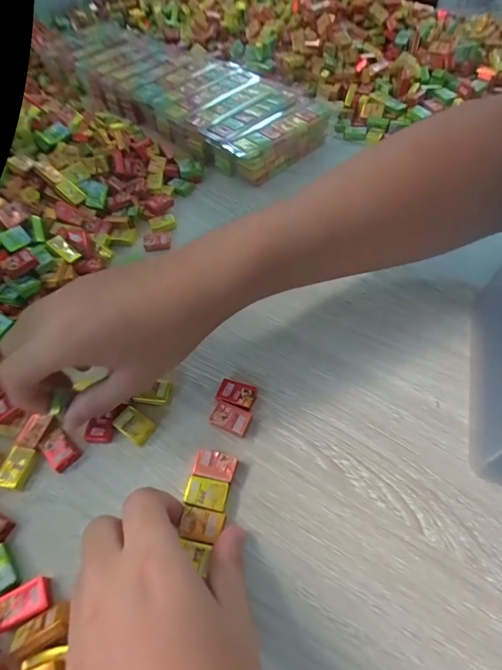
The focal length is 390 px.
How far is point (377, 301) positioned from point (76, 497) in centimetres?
26.4

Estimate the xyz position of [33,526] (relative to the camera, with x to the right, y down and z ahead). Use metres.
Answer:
(-0.135, 0.118, 0.239)

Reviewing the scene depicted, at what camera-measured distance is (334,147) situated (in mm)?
489

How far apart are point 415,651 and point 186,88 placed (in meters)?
0.593

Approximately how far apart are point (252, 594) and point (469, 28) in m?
0.714

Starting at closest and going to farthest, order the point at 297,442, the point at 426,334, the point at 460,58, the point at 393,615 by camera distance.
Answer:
the point at 393,615, the point at 297,442, the point at 426,334, the point at 460,58

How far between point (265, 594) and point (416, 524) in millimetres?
95

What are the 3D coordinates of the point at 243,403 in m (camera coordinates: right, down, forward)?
(-0.005, 0.047, 0.268)

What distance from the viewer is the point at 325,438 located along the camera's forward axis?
25.8cm

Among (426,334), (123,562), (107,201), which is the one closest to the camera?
(123,562)

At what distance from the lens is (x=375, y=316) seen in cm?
31.4

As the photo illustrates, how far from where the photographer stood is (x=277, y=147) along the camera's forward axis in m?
0.417

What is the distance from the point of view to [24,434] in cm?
26.7

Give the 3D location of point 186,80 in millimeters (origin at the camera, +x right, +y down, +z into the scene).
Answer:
(-87, -342, 521)

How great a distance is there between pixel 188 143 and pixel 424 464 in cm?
41.9

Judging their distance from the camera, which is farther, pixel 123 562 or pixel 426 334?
pixel 426 334

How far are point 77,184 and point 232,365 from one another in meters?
0.255

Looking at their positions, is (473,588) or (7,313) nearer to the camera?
(473,588)

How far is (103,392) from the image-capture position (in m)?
0.237

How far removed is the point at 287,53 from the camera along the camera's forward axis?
0.570 metres

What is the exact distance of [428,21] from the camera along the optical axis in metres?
0.632

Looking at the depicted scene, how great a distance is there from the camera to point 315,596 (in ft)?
0.686

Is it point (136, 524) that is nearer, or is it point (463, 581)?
point (136, 524)
